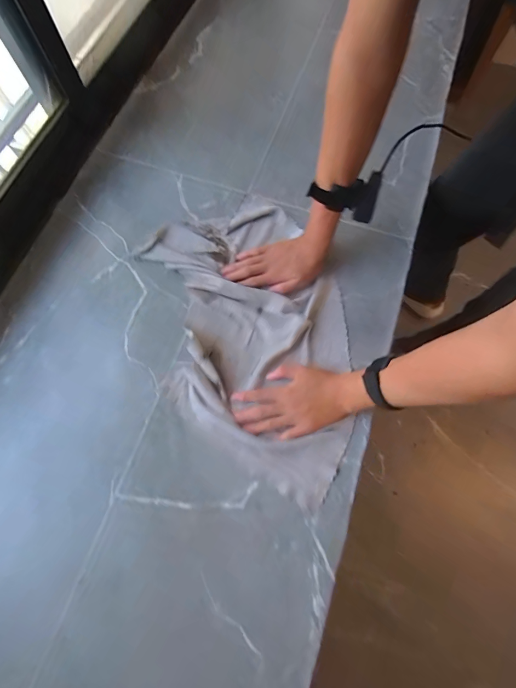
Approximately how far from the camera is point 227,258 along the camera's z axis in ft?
1.931

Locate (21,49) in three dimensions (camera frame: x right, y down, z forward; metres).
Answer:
(-0.364, -0.452, 0.513)

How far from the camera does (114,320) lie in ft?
1.842

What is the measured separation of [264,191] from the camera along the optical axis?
25.05 inches

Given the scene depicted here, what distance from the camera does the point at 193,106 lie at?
727 mm

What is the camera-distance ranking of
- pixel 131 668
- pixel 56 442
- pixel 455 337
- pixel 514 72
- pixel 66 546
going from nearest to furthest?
pixel 455 337
pixel 131 668
pixel 66 546
pixel 56 442
pixel 514 72

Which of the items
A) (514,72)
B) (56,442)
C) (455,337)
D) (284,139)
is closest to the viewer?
(455,337)

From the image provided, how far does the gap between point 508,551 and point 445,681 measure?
469 mm

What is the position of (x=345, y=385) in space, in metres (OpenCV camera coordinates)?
(0.119, 0.057, 0.456)

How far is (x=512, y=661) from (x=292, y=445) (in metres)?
1.190

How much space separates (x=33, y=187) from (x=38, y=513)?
52.9cm

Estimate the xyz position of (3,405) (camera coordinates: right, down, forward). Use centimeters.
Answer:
(-39.6, 9.6, 51.9)

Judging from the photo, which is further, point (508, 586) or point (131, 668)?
point (508, 586)

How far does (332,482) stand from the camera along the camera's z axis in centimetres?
47.9

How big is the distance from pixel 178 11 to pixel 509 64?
1.018m

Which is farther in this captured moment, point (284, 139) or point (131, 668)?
point (284, 139)

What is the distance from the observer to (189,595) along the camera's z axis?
43.2 cm

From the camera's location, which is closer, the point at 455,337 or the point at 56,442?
the point at 455,337

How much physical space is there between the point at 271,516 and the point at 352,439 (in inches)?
6.33

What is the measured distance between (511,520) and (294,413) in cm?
126.5

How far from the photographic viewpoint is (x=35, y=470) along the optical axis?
49.1cm

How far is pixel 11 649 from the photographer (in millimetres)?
417

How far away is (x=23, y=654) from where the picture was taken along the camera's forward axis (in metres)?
0.415
